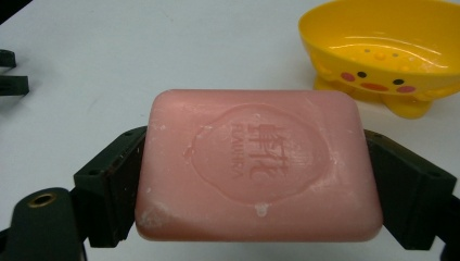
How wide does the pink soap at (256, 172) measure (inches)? Around 1.9 in, I'd say.
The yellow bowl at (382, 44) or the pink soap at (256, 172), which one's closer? I'd say the pink soap.
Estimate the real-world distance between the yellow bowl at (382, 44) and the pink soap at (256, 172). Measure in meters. Approximately 0.180 m.
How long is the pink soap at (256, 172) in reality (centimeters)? Somewhere around 7.2 cm.
